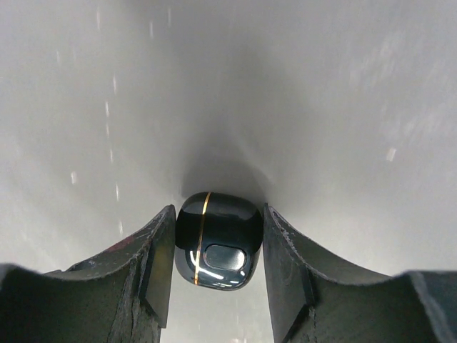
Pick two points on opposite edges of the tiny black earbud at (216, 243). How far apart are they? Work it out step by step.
Real span ≈ 4.5 cm
Endpoints: (208, 286), (226, 194)
Span in pixels = √((226 − 208)² + (286 − 194)²) = 94 px
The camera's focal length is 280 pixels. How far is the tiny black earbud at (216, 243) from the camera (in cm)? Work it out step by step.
Distance = focal length × real span ÷ span in pixels = 280 × 4.5 ÷ 94 = 13.4 cm
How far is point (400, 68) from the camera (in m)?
0.110
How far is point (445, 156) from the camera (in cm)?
12.1
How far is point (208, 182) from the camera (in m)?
0.149
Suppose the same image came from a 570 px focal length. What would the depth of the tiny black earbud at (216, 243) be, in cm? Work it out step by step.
Distance = focal length × real span ÷ span in pixels = 570 × 4.5 ÷ 94 = 27.3 cm
